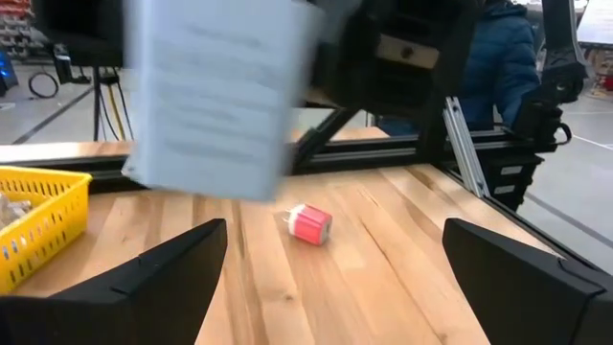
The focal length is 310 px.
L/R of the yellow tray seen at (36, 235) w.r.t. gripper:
left
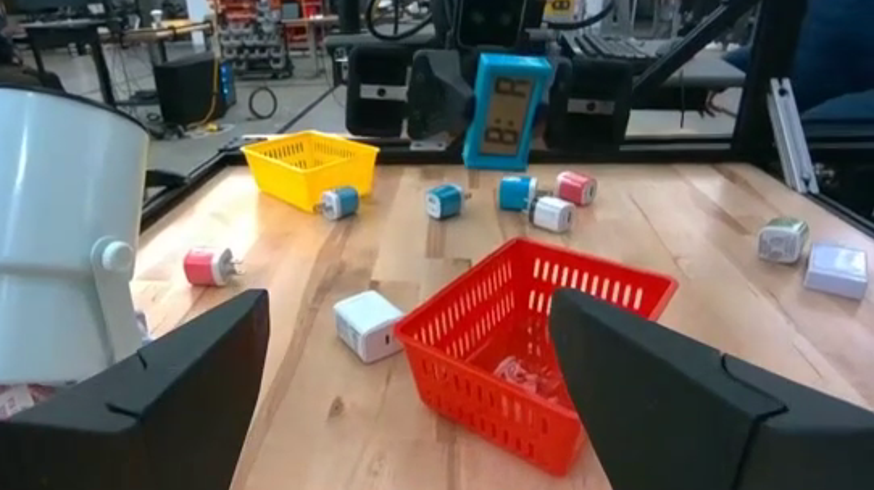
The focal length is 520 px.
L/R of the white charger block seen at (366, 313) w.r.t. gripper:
left
